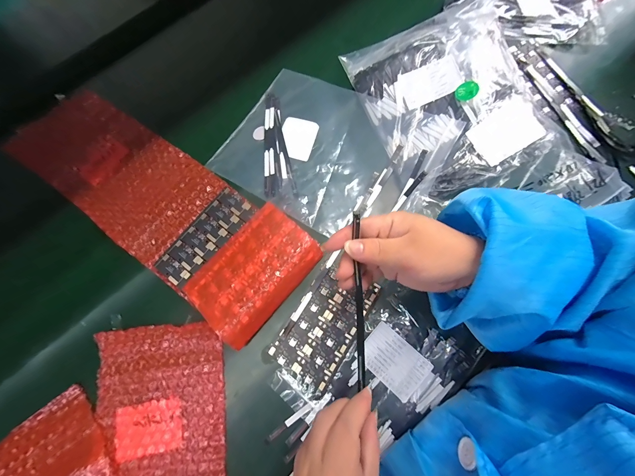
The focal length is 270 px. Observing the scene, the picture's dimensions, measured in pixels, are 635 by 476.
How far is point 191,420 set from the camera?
289 mm

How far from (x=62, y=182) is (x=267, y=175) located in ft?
0.93

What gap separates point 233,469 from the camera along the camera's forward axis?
0.911 feet

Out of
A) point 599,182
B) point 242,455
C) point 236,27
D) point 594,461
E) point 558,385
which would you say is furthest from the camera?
point 236,27

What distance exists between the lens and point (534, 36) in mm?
400

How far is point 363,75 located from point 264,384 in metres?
0.41

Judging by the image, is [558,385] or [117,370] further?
[117,370]

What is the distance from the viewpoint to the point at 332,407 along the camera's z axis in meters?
0.22

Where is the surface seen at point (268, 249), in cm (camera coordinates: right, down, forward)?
(-5.6, 1.3, 30.9)

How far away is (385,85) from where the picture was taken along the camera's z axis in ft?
1.19

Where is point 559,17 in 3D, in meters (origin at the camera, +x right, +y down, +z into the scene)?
(0.359, -0.328, 0.397)

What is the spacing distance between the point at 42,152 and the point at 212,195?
0.848ft

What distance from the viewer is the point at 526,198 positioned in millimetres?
224

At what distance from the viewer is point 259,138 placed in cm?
37.5

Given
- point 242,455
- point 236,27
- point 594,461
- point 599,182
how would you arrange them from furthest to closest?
point 236,27 → point 599,182 → point 242,455 → point 594,461

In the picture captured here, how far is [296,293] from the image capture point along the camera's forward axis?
321mm

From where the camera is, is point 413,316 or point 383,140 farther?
point 383,140

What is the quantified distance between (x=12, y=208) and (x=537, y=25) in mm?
1417

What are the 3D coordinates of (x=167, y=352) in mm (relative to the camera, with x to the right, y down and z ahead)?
(-173, 132, 307)

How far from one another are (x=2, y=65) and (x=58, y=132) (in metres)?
0.93

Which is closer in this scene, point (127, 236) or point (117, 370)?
point (117, 370)

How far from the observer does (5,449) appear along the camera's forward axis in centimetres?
28.5

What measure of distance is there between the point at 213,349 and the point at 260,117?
0.32m
